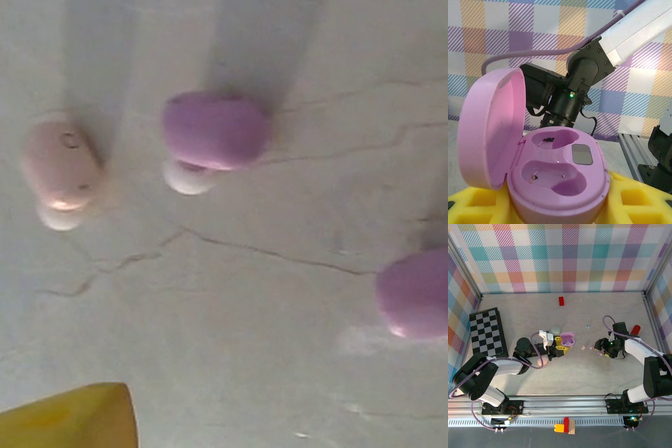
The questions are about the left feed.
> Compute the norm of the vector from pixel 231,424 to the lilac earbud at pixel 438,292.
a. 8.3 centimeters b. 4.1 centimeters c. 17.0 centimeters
a
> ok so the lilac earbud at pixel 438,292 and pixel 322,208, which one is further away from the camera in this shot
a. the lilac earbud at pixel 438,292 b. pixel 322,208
b
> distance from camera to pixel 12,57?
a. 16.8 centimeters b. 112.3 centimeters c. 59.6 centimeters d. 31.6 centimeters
a
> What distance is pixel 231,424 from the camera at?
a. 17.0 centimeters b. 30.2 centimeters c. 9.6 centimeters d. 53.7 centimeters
a
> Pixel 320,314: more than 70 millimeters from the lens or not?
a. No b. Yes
b
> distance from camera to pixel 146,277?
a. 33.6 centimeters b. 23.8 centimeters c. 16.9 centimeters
c
